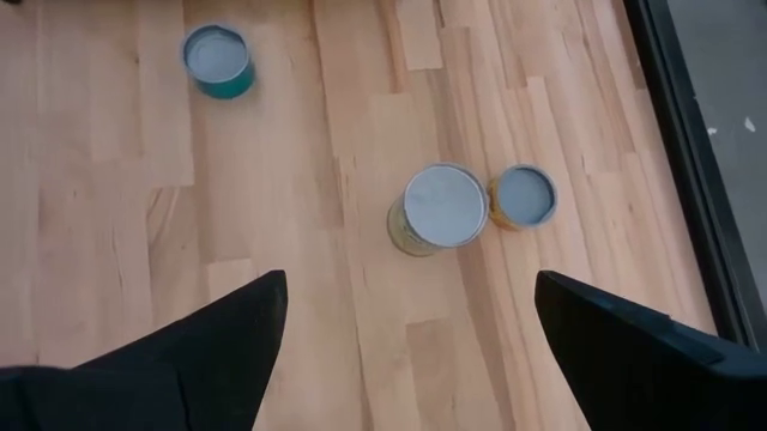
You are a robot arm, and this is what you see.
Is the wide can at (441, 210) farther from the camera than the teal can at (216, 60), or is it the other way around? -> the teal can
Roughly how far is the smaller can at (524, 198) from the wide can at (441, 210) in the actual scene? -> 0.131 m
